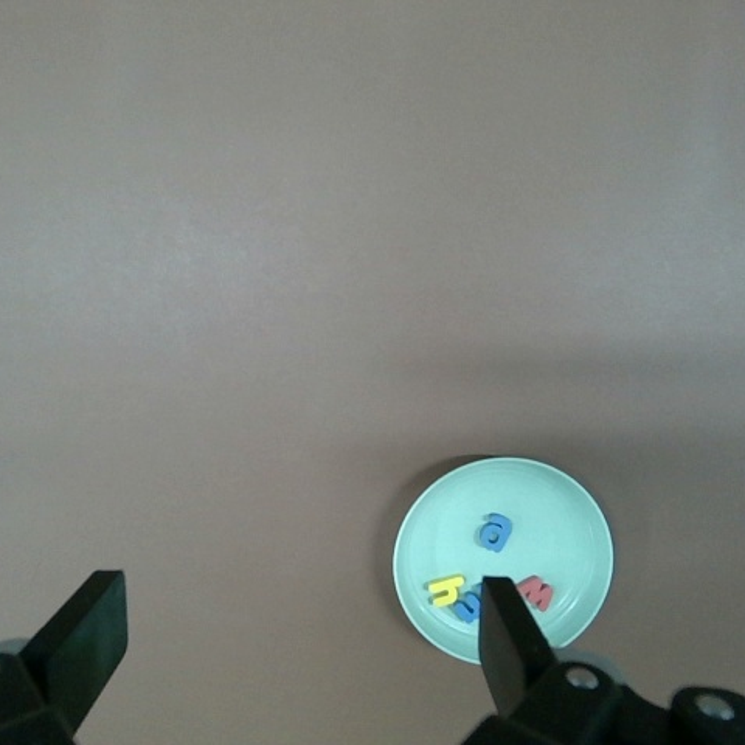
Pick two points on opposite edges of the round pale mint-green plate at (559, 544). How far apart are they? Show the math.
True size ≈ 19.8 cm
Opposite edges: (395, 576), (610, 537)
Size in the image = √((610 - 395)² + (576 - 537)²) = 219 px
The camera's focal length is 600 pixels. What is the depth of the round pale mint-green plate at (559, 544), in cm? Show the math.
Depth = focal length × true size / size in the image = 600 × 19.8 / 219 = 54.2 cm
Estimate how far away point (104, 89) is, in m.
0.532
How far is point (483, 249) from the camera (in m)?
0.542
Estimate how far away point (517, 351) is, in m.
0.552
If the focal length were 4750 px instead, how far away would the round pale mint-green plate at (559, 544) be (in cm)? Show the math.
Depth = focal length × true size / size in the image = 4750 × 19.8 / 219 = 429.5 cm
